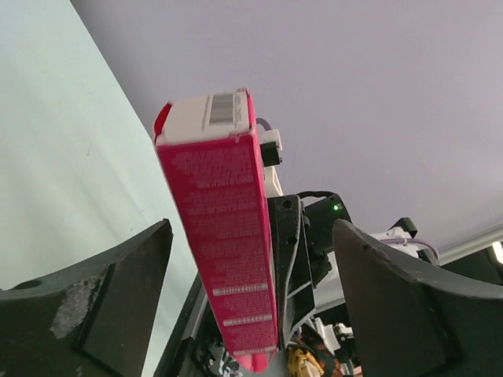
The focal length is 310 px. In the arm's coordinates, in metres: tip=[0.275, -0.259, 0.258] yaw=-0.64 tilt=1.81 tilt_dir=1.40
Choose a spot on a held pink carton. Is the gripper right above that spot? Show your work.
Held pink carton: pixel (224, 236)
Going straight down, the gripper lands: left of the picture
Gap right in the picture ≈ -0.009 m, after correcting for the viewing angle (in raw pixels, the point is right of the landing spot)
Gap up in the picture ≈ -0.018 m
Picture right, in the arm's axes = (cos(yaw), sin(yaw)) = (cos(-0.64), sin(-0.64)) = (0.802, -0.597)
Picture up, in the arm's axes = (-sin(yaw), cos(yaw)) = (0.597, 0.802)
Move = gap right * picture right + gap up * picture up = -0.009 * (0.802, -0.597) + (-0.018) * (0.597, 0.802) = (-0.018, -0.009) m
New position = tip + move = (0.275, -0.259) + (-0.018, -0.009) = (0.257, -0.268) m
Length of the move = sqrt((-0.018)^2 + (-0.009)^2) = 0.02012 m
Lined up (within 0.02 m)? 0.02012 >= 0.02, so no
